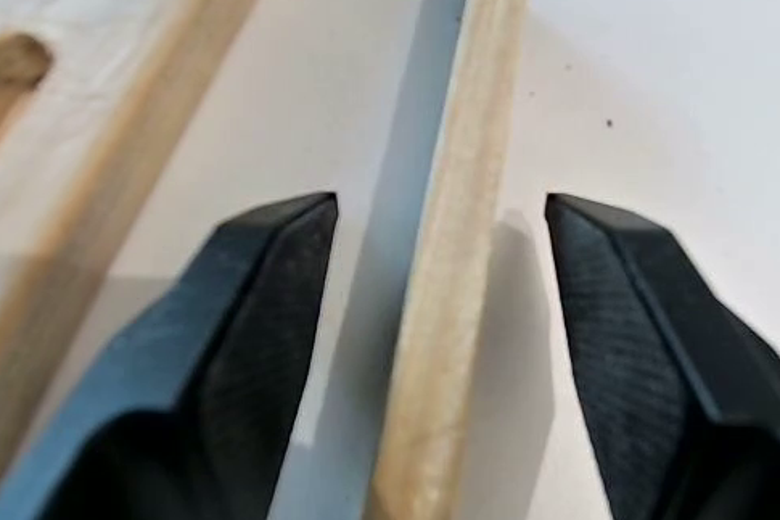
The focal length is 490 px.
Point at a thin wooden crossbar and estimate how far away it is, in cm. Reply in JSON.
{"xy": [492, 24], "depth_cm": 9.7}
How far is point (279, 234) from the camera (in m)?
0.07
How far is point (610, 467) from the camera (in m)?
0.07
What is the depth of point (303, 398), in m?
0.08
